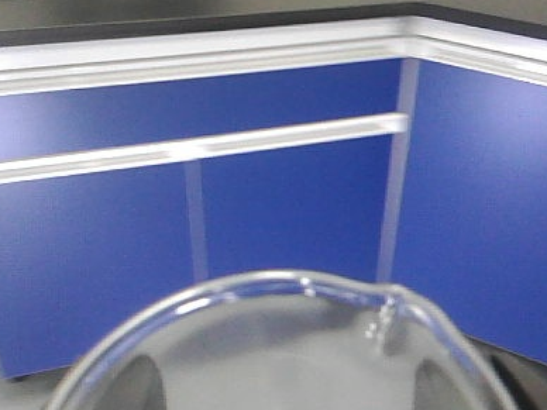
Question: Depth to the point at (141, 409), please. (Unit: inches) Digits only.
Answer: 4.2

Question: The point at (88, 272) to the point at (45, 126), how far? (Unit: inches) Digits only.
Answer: 11.6

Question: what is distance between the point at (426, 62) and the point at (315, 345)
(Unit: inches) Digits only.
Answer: 44.1

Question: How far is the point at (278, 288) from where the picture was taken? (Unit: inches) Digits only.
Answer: 4.5

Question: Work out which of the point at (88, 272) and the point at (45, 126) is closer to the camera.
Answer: point at (45, 126)

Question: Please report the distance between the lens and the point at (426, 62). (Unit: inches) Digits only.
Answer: 46.3

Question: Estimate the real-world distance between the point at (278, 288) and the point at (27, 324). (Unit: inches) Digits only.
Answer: 49.6

